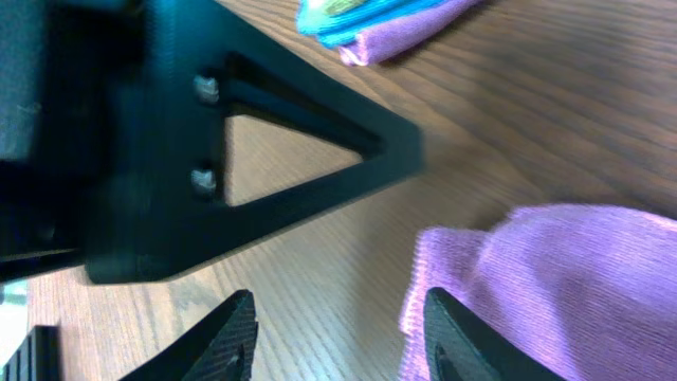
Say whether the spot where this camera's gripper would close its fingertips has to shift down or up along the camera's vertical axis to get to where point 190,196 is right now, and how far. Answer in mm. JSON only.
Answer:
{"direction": "up", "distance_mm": 33}

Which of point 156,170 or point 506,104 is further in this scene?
point 506,104

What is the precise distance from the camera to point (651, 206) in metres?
0.15

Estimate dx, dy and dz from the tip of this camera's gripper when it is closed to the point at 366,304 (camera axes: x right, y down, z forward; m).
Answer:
(0.018, 0.032, 0.105)

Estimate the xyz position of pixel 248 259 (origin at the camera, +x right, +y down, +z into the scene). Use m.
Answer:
(-0.068, 0.055, 0.267)

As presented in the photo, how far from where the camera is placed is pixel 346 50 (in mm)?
267

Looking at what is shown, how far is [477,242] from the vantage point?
14.0 centimetres

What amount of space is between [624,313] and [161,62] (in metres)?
0.18

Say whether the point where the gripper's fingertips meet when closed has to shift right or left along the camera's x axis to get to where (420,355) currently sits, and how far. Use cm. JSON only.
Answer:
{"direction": "right", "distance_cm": 4.3}

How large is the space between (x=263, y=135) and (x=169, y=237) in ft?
0.85

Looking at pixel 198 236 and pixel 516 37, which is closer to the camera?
pixel 198 236

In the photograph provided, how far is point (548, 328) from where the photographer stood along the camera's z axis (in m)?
0.12

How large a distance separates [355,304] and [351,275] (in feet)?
0.06

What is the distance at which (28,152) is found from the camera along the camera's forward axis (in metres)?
0.06

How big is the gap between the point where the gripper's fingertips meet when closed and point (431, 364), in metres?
0.03

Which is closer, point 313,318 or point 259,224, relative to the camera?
point 259,224

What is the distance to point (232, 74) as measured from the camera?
0.264 feet

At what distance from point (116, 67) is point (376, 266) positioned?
169 mm

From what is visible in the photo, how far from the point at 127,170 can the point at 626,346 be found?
178 millimetres

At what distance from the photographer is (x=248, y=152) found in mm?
321

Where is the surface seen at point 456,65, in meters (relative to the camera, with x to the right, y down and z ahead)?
(0.082, -0.084, 0.232)

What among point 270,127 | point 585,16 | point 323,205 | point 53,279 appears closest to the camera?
point 323,205

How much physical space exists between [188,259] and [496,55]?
0.22m

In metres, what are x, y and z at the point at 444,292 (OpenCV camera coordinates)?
(0.028, 0.027, 0.089)

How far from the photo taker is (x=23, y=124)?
61mm

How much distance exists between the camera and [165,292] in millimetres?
307

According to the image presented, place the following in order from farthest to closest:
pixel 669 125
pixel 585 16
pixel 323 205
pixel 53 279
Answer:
pixel 53 279 → pixel 585 16 → pixel 669 125 → pixel 323 205
